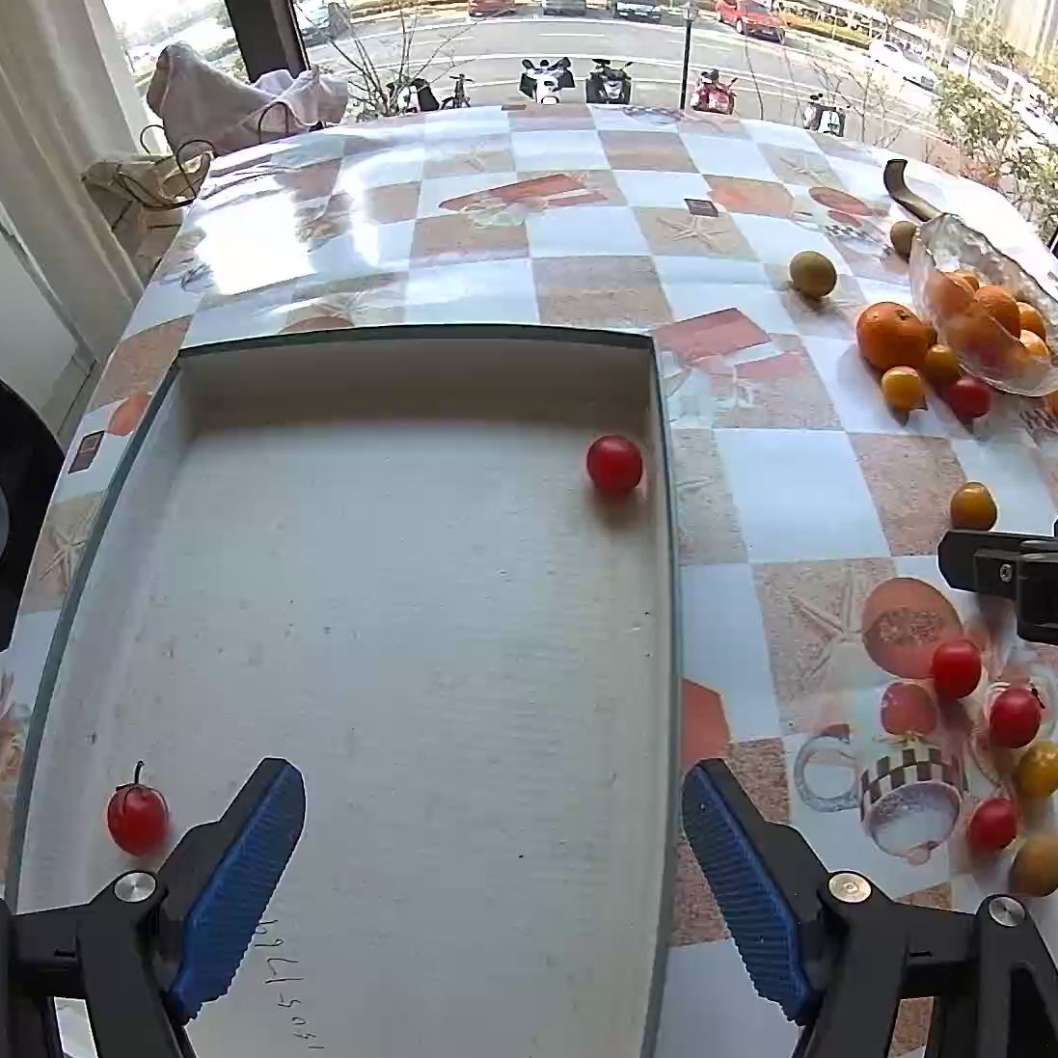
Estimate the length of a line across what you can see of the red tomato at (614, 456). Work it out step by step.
Real size: about 2.2 cm
Edge pixels: (614, 435), (614, 495)
Size in the image = 495 - 435 = 60 px
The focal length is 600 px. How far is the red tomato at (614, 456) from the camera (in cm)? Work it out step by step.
Depth = focal length * real size / size in the image = 600 * 2.2 / 60 = 22.0 cm
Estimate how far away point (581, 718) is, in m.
0.18
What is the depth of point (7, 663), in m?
0.21
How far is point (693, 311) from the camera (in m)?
0.26
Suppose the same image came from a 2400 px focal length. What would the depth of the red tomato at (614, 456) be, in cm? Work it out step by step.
Depth = focal length * real size / size in the image = 2400 * 2.2 / 60 = 88.0 cm
